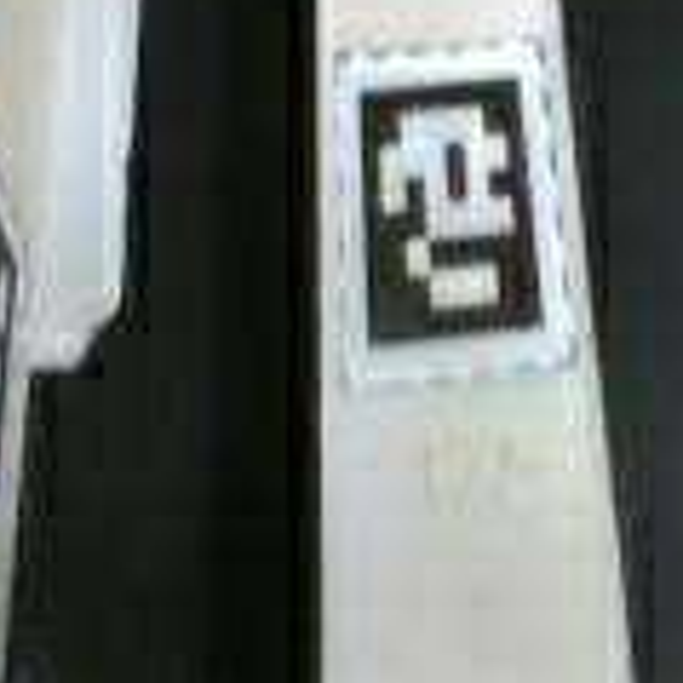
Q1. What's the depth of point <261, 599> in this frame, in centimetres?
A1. 12.4 cm

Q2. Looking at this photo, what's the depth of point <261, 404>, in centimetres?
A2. 13.2 cm

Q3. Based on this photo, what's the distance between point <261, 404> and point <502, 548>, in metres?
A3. 0.048 m

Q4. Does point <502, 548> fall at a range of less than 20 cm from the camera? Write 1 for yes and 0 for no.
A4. 1

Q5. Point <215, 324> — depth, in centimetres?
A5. 13.6 cm

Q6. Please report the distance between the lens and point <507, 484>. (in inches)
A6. 3.8 in

